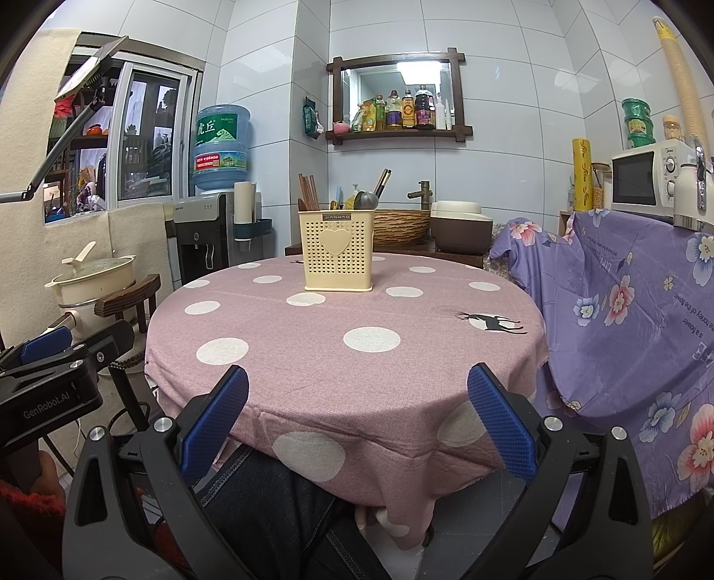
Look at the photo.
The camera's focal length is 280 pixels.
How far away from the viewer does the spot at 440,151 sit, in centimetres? 124.4 centimetres
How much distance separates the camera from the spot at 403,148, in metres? 1.300 metres
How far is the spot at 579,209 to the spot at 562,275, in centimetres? 44.3 centimetres
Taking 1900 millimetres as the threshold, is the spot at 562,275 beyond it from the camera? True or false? false
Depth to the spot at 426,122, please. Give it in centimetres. 111.3 centimetres
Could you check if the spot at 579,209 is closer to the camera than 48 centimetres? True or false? false
